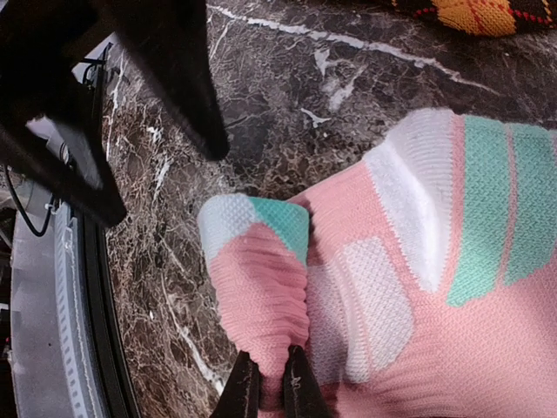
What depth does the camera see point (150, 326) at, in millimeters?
156 mm.
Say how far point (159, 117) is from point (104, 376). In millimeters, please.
206 mm.
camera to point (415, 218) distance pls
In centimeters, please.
8.0 cm.
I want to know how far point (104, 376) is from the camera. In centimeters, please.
17.6 cm.
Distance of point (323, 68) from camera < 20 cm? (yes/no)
Yes.
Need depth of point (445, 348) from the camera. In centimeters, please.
6.6 cm.
